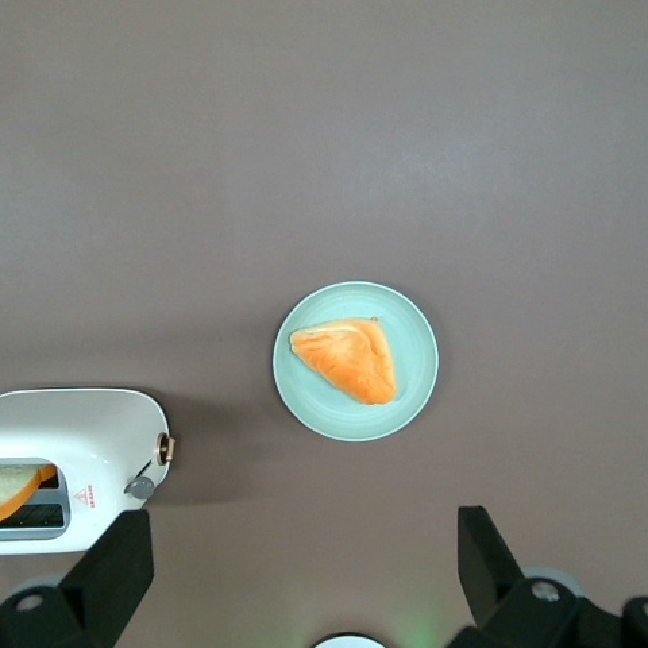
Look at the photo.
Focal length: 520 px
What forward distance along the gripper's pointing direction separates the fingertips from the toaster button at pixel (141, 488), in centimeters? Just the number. 35.2
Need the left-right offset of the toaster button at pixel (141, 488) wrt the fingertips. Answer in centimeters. 19.6 to the left
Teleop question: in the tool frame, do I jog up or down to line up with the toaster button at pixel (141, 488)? down
